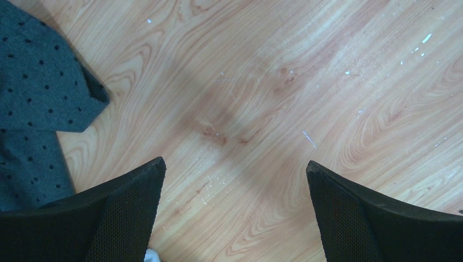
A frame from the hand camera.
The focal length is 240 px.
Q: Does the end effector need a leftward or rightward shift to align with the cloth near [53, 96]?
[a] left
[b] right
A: a
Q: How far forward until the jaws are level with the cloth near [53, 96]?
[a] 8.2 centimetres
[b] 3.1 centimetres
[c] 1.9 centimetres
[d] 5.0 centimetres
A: a
